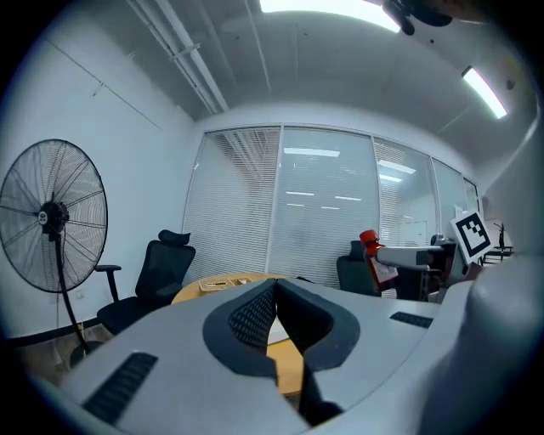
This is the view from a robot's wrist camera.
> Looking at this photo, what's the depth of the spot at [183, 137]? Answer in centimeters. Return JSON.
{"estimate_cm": 129}
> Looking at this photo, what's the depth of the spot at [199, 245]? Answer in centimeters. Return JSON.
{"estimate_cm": 128}
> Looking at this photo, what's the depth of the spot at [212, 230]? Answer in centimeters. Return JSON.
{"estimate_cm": 128}
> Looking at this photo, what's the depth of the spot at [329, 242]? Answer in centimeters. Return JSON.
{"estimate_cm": 111}
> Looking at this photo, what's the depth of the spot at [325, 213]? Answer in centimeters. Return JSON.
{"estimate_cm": 115}
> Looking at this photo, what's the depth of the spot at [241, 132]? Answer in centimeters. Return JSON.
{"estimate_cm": 140}
